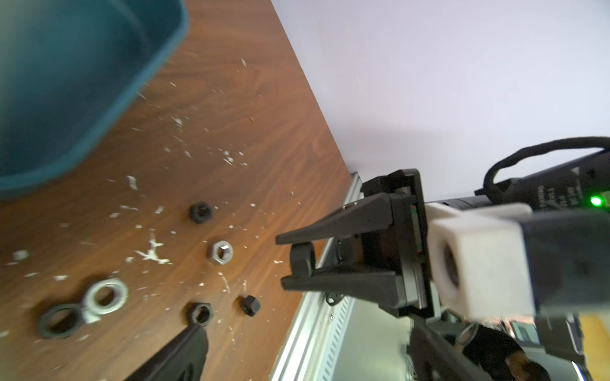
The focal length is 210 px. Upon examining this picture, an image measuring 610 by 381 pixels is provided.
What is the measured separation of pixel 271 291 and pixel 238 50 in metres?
0.372

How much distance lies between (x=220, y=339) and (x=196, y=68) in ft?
1.041

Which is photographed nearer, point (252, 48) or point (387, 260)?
point (387, 260)

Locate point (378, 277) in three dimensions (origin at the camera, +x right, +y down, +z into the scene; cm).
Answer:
(4.7, 4.2, 13.7)

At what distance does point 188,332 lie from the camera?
3.34 inches

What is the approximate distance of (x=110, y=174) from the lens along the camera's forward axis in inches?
7.40

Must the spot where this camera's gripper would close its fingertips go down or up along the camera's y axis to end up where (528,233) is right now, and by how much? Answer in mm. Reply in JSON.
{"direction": "up", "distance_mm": 42}

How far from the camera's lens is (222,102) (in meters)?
0.309

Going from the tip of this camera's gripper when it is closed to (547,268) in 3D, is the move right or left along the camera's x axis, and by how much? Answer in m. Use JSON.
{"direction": "right", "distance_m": 0.080}

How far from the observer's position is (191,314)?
0.207 meters

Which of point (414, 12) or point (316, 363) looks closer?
point (316, 363)

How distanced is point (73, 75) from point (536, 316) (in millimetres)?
327

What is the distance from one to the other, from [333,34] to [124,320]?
0.609 meters

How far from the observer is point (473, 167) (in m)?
0.530

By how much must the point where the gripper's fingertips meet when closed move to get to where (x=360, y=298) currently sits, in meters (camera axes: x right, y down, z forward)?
(0.036, 0.005, 0.044)

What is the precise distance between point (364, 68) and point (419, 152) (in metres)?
0.241

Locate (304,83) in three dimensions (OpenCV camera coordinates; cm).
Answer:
(-0.2, -29.2, 54.0)

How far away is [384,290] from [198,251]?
193 millimetres

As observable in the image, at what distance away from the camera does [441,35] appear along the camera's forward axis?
0.435 m

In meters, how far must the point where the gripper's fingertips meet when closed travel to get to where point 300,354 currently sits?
0.275

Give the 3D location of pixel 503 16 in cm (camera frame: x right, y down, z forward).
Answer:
(36.0, -32.8, 39.2)

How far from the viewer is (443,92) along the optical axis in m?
0.479

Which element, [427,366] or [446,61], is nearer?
[427,366]

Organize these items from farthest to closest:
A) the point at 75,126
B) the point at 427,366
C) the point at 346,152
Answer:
the point at 346,152, the point at 75,126, the point at 427,366

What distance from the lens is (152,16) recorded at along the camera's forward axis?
232mm

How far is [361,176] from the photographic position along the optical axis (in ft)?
2.152

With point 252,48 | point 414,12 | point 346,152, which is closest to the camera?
point 252,48
